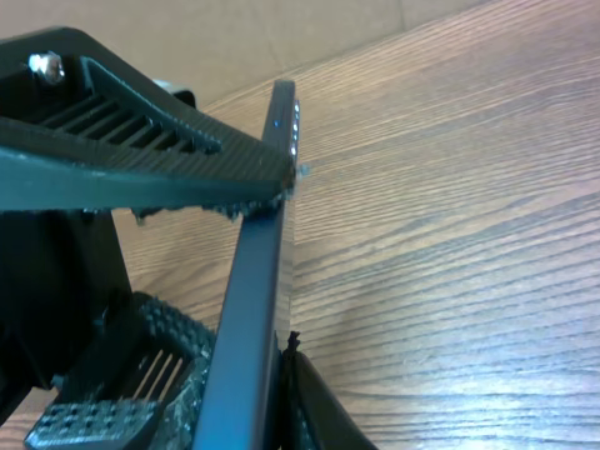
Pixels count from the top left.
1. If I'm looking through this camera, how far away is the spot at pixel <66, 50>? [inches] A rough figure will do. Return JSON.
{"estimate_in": 4}
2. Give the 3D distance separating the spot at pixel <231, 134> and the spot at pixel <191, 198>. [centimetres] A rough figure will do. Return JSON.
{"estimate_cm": 2}
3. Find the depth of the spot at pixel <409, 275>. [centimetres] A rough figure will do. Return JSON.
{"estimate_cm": 30}
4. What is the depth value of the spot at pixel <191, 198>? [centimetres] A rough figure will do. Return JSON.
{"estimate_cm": 7}
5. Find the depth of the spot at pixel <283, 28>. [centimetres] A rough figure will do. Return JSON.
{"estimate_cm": 46}
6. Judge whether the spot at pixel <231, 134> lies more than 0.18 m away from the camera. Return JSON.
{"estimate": false}
